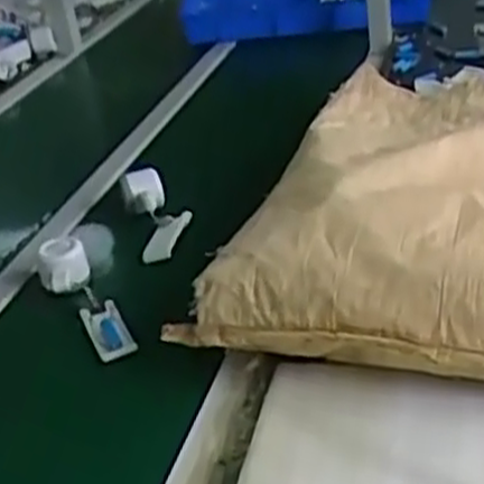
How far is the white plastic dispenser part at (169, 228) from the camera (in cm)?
113.3
